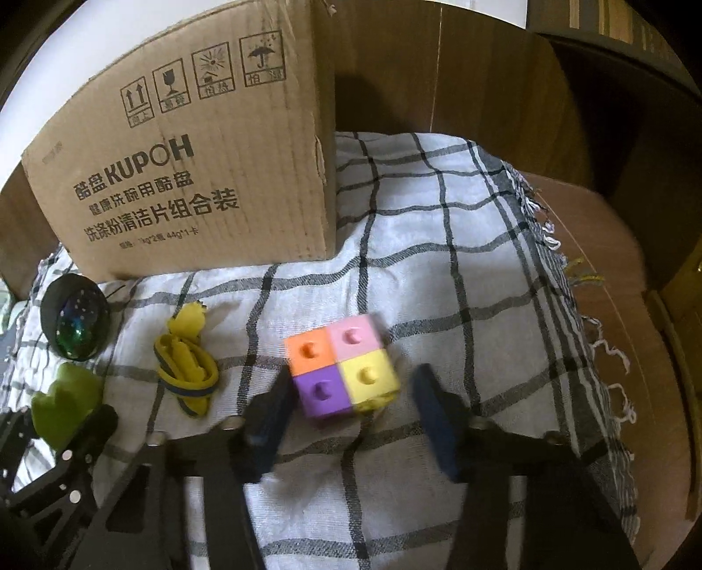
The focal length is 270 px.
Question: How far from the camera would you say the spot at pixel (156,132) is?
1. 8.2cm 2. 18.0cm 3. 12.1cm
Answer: 1. 8.2cm

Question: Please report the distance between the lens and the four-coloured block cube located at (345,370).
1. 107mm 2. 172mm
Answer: 1. 107mm

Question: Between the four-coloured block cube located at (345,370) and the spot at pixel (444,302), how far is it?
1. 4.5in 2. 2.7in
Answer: 2. 2.7in

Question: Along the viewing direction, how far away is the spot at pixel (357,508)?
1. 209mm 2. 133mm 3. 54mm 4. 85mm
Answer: 4. 85mm

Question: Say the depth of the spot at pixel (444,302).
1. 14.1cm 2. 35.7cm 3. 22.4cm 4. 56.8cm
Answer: 1. 14.1cm

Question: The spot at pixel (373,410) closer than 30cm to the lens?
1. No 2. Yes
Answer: 2. Yes

